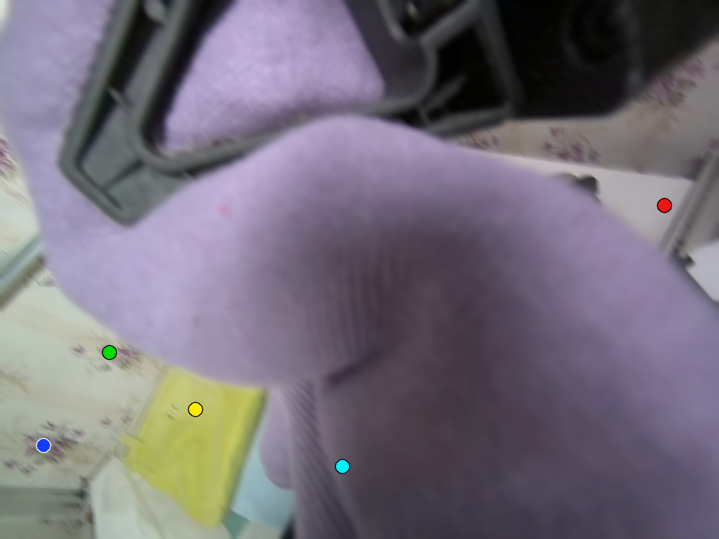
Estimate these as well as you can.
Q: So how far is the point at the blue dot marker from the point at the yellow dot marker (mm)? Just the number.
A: 383
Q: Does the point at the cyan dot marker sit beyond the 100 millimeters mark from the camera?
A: No.
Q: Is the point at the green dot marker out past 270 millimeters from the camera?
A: Yes.
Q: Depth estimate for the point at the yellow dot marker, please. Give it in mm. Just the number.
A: 549
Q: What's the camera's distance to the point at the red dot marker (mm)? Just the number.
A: 461
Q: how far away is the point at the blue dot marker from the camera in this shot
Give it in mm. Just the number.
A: 633
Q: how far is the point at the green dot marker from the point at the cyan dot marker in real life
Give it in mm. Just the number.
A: 816
